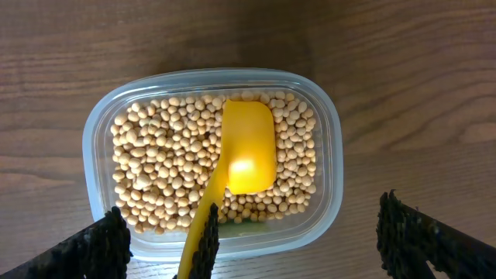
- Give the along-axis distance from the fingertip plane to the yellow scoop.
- The remaining forward travel before the fingers are even with the yellow scoop is 5.7 cm.
